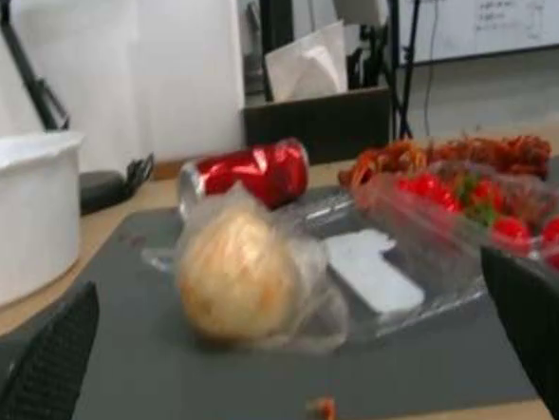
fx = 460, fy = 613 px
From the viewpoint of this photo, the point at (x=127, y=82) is 62.0 cm away.
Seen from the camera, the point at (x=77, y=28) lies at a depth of 59.2 cm.
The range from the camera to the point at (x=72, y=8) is 58.7 cm.
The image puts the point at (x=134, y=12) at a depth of 61.3 cm.
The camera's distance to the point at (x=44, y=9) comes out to 57.7 cm.
